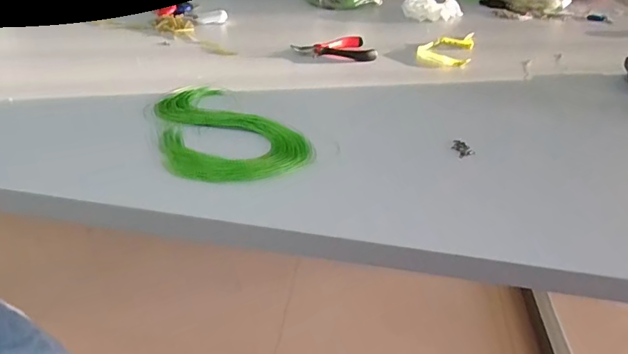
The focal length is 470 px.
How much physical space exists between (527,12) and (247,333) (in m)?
0.981

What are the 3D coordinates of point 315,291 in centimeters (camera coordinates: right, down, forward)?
(0.4, 29.0, 119.8)

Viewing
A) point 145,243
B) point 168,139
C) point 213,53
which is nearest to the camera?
point 168,139

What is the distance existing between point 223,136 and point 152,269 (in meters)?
0.762

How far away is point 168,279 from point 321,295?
379mm

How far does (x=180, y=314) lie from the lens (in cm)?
113.9

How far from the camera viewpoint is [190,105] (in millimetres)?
505

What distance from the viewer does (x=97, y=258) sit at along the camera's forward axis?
1.063 m

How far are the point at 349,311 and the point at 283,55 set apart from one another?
74.4cm

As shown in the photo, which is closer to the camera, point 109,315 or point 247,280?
point 109,315

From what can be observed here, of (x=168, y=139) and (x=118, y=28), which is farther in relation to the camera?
(x=118, y=28)

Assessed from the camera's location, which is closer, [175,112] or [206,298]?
[175,112]

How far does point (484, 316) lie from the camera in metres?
1.156

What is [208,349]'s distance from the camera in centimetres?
115.0

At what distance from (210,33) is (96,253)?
598 millimetres

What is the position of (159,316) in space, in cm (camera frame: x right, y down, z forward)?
(-36.8, 33.1, 111.7)

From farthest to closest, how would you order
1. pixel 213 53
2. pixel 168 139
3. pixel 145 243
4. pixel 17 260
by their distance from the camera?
pixel 145 243 → pixel 17 260 → pixel 213 53 → pixel 168 139

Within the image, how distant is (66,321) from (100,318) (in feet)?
0.227

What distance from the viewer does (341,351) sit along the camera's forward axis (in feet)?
3.871

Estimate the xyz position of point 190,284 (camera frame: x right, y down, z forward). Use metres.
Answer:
(-0.302, 0.263, 1.155)

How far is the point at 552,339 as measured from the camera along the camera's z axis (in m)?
1.156

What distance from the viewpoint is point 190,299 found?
115.0 cm

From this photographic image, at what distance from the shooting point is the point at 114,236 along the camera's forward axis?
108.4cm
